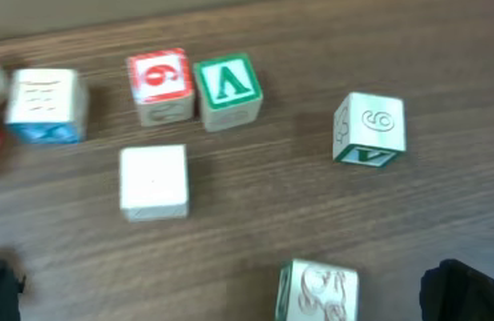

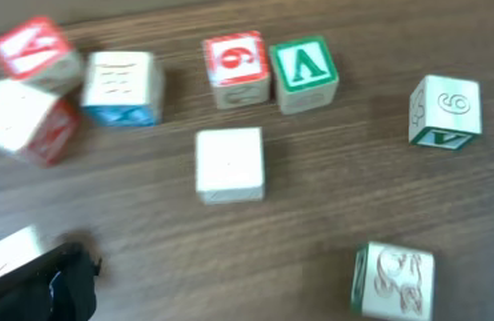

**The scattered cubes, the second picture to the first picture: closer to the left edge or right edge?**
left edge

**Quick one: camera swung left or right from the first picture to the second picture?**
left

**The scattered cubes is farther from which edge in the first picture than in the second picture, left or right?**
right

